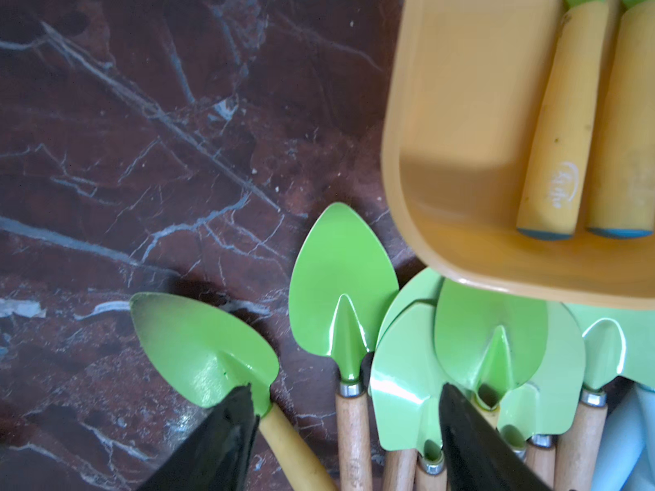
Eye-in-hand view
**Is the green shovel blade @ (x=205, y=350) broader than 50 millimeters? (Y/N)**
Y

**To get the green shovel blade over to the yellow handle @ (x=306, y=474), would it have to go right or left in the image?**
right

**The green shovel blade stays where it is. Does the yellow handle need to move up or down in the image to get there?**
up

